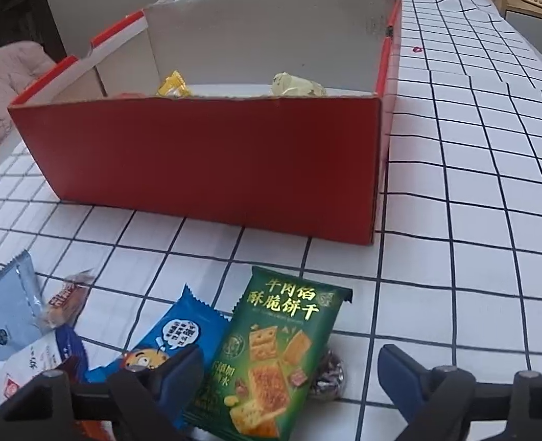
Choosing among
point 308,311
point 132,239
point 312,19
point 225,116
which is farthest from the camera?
point 312,19

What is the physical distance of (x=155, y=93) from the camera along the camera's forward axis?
1.408 ft

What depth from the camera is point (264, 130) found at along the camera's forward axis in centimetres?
18.7

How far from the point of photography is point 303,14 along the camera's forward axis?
332 mm

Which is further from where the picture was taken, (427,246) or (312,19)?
(312,19)

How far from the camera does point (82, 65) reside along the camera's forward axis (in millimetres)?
306

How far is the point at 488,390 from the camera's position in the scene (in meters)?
0.075

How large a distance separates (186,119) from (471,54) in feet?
1.415

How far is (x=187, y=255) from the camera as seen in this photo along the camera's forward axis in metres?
0.253

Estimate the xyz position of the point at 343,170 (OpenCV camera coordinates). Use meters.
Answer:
(0.037, -0.026, 0.195)

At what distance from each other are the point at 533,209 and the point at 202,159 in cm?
24.1

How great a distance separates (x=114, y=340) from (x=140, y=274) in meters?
0.050

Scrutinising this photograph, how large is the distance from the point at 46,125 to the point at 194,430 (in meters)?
0.227

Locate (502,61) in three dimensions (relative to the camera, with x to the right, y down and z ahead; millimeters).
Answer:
(311, -228, 420)

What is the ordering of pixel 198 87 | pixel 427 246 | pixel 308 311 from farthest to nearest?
pixel 198 87 → pixel 427 246 → pixel 308 311

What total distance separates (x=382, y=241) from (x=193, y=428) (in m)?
0.161

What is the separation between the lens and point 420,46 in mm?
455

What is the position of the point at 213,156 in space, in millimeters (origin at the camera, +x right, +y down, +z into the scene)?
(-33, -37, 214)

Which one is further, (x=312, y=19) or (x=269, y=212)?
(x=312, y=19)

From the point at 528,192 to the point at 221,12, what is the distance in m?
0.335

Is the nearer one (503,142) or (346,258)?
(346,258)

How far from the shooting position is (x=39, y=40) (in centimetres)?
237.6

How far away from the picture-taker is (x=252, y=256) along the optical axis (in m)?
0.245
